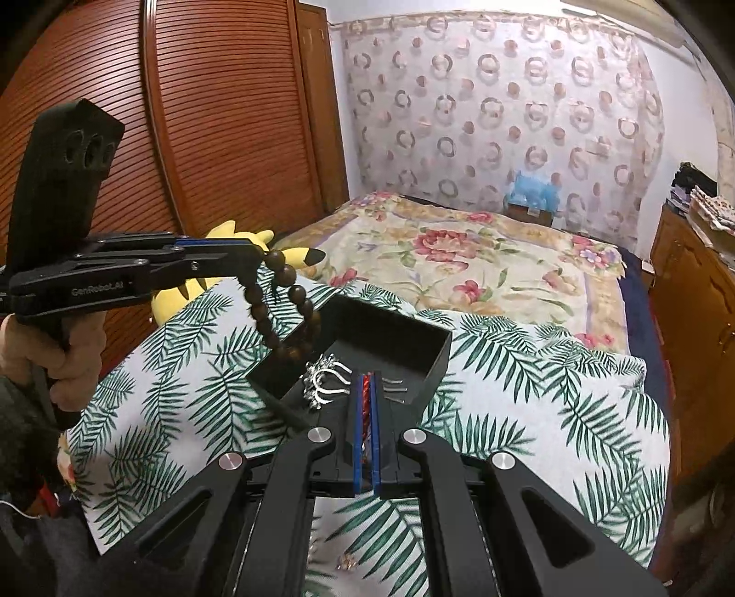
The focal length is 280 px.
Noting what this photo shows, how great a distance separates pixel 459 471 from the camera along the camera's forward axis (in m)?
0.064

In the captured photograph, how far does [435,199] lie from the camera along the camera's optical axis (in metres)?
1.984

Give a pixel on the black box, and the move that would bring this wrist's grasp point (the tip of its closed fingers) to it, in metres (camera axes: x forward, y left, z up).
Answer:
[437, 363], offset (0.077, -0.052, -0.004)

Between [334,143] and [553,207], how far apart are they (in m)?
1.688

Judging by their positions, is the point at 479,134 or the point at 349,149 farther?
the point at 349,149

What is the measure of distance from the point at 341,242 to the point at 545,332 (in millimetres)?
791

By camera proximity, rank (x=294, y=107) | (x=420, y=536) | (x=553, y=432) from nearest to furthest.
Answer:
(x=420, y=536) < (x=553, y=432) < (x=294, y=107)

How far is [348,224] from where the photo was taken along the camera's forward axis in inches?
47.06

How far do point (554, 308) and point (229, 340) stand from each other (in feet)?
2.708

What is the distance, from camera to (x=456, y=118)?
151.8 centimetres

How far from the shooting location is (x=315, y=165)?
126.7 centimetres

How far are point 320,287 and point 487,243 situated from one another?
2.867ft

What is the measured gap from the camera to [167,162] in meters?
0.670

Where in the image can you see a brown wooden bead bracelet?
[280, 312]

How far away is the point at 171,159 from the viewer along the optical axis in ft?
2.220

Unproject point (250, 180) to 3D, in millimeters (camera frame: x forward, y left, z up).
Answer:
(995, 467, 526)

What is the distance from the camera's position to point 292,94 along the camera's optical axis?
974 mm

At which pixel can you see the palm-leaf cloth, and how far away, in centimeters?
[528,391], 23.2 centimeters

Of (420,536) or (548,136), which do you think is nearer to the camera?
(420,536)

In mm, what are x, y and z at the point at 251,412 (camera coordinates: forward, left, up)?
(254, 115, -102)
